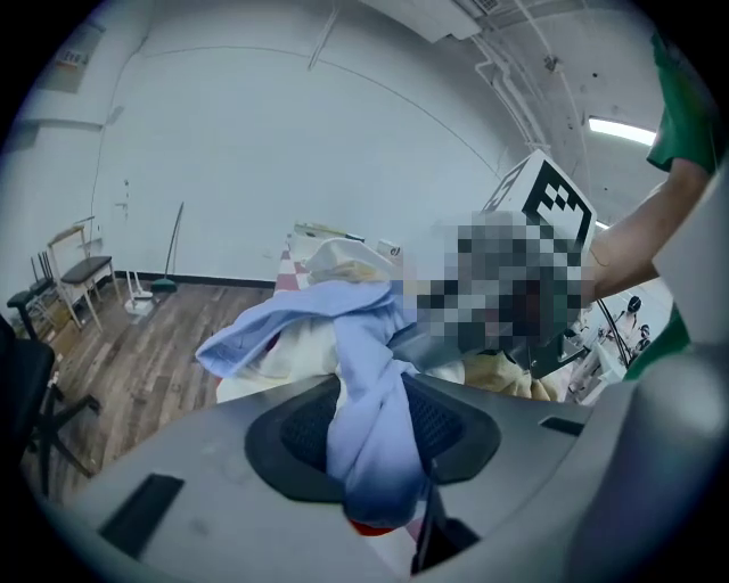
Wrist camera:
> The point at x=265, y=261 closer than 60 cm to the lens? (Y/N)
N
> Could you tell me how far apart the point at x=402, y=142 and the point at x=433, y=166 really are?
444 mm
